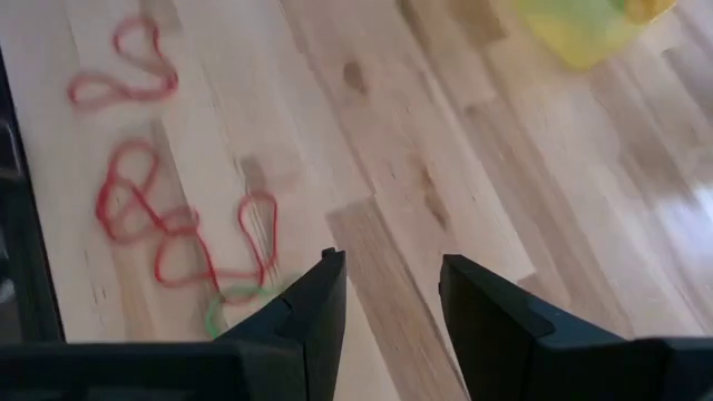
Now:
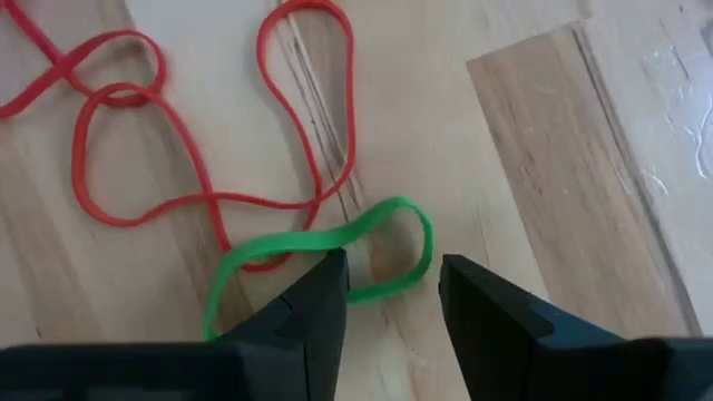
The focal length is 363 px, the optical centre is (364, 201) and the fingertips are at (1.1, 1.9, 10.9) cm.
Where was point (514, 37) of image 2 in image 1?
[345, 203]
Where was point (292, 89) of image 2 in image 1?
[251, 229]
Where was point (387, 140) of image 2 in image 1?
[290, 249]
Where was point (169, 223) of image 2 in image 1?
[193, 285]
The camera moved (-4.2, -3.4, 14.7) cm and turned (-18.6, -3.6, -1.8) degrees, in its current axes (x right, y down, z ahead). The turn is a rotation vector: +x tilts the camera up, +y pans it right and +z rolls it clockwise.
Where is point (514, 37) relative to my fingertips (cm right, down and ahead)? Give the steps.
In image 1: (345, 203)
Lens distortion: small
With the camera's turn undone = (345, 203) rotated by (18.6, 3.6, 1.8) degrees = (370, 81)
Shift in x = 370 - 514 = -144 px
Pixels from centre = 370 - 364 = 6 px
Depth = (focal length * move right - pixels from centre * move ahead) / shift = (363 * (-4.2) - 6 * 14.7) / (-144) = (-1524.6 - 88.2) / (-144) = -1612.8 / (-144) = 11.2 cm
Right of the camera = (x - centre x) * depth / focal length = (514 - 364) * 11.2 / 363 = 4.6 cm
Down from the camera = (y - centre y) * depth / focal length = (37 - 201) * 11.2 / 363 = -5.1 cm
From the fingertips = (right, down, depth) - fingertips = (4.6, -5.1, 11.2) - (1.1, 1.9, 10.9) = (3.5, -7.0, 0.3) cm
Between the fingers? no
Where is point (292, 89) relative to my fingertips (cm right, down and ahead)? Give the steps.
In image 1: (251, 229)
Lens distortion: small
With the camera's turn undone = (251, 229) rotated by (18.6, 3.6, 1.8) degrees = (274, 106)
Shift in x = 274 - 292 = -18 px
Pixels from centre = 274 - 364 = -90 px
Depth = (focal length * move right - pixels from centre * move ahead) / shift = (363 * (-4.2) - (-90) * 14.7) / (-18) = (-1524.6 - (-1323)) / (-18) = -201.6 / (-18) = 11.2 cm
Right of the camera = (x - centre x) * depth / focal length = (292 - 364) * 11.2 / 363 = -2.2 cm
Down from the camera = (y - centre y) * depth / focal length = (89 - 201) * 11.2 / 363 = -3.5 cm
From the fingertips = (right, down, depth) - fingertips = (-2.2, -3.5, 11.2) - (1.1, 1.9, 10.9) = (-3.3, -5.4, 0.3) cm
Between the fingers? no
